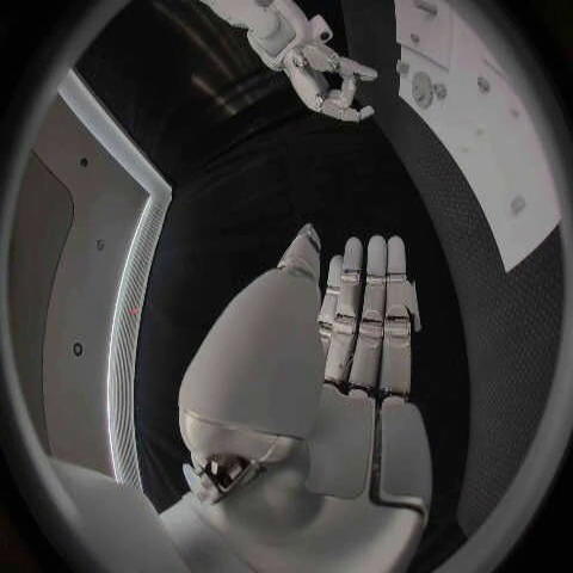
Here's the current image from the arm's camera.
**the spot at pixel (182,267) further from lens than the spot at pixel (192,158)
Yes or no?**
No.

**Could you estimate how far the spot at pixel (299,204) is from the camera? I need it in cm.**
65.8 centimetres from the camera.

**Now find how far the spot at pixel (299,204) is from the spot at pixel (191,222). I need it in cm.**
roughly 81.7 centimetres

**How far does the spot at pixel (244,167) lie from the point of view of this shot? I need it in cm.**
Around 91.6 centimetres.

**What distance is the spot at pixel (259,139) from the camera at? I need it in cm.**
About 96.1 centimetres.

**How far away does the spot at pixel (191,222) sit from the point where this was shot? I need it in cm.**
Roughly 100.9 centimetres.

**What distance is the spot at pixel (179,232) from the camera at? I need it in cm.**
106.2 centimetres or so.

